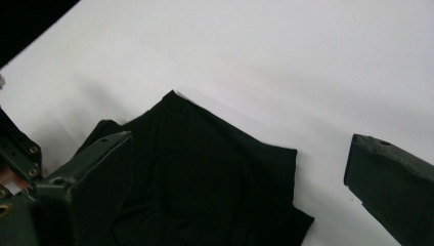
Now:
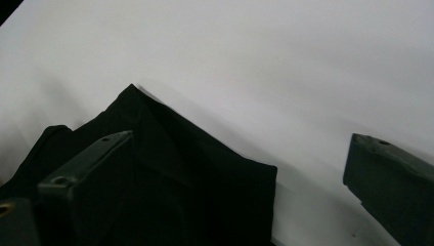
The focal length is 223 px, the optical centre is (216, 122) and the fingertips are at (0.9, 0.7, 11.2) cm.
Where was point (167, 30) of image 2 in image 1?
[201, 50]
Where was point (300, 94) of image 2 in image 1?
[311, 102]
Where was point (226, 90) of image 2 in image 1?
[253, 97]
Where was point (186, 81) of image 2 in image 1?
[219, 90]
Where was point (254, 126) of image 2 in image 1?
[276, 124]
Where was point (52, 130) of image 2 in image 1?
[105, 123]
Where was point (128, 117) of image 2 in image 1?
[174, 114]
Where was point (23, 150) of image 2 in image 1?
[67, 142]
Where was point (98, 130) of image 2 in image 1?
[148, 125]
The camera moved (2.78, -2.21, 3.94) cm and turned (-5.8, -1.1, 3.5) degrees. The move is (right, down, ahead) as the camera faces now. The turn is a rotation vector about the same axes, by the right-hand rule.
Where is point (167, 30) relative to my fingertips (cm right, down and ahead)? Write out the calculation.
Same point in image 1: (201, 50)
Lens distortion: small
Corrected for the turn = (201, 50) rotated by (5.8, 1.1, -3.5) degrees = (200, 25)
Parallax in x = 200 - 167 = 33 px
Pixels from centre = 200 - 216 = -16 px
Depth = (focal length · move right - pixels from centre · move ahead) / parallax = (223 · 2.78 - (-16) · 3.94) / 33 = (619.94 - (-63.04)) / 33 = 682.98 / 33 = 20.7 cm
Right of the camera = (x - centre x) · depth / focal length = (167 - 216) · 20.7 / 223 = -4.5 cm
Down from the camera = (y - centre y) · depth / focal length = (30 - 122) · 20.7 / 223 = -8.5 cm
Offset = (right, down, depth) - fingertips = (-4.5, -8.5, 20.7) - (0.9, 0.7, 11.2) = (-5.4, -9.2, 9.5) cm
Would closing now pinch that exact spot? no
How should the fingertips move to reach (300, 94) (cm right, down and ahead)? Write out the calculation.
Same point in image 1: (311, 102)
Lens distortion: small, but the shift is too small to rely on once the turn is undone
Depth by eye ≈ 13.2 cm
Right of the camera = (x - centre x) · depth / focal length = (300 - 216) · 13.2 / 223 = 5.0 cm
Down from the camera = (y - centre y) · depth / focal length = (94 - 122) · 13.2 / 223 = -1.7 cm
Offset = (right, down, depth) - fingertips = (5.0, -1.7, 13.2) - (0.9, 0.7, 11.2) = (4.1, -2.4, 2.0) cm
Would closing now pinch that exact spot? no
